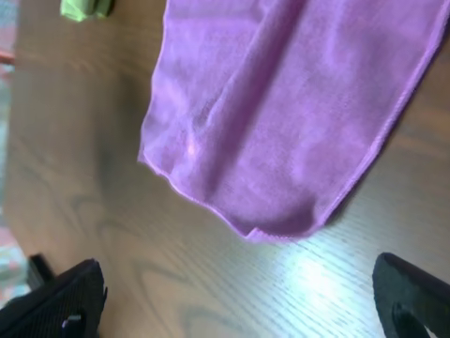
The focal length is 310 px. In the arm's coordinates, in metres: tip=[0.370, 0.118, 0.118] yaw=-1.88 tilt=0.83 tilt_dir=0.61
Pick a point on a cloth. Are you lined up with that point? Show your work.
Cloth: pixel (291, 112)
Where the gripper would land, going straight down: (365, 229)
Error right in the image ≈ -0.051 m
Error up in the image ≈ 0.081 m
Image right, in the arm's axes = (cos(yaw), sin(yaw)) = (cos(-1.88), sin(-1.88)) = (-0.304, -0.953)
Image up, in the arm's axes = (-sin(yaw), cos(yaw)) = (0.953, -0.304)
Move = error right * image right + error up * image up = -0.051 * (-0.304, -0.953) + 0.081 * (0.953, -0.304) = (0.093, 0.024) m
Goal = tip + move = (0.370, 0.118) + (0.093, 0.024) = (0.463, 0.142) m
Length of the move = sqrt(0.093^2 + 0.024^2) = 0.096 m
Lined up (within 0.02 m)? 0.096 >= 0.02, so no
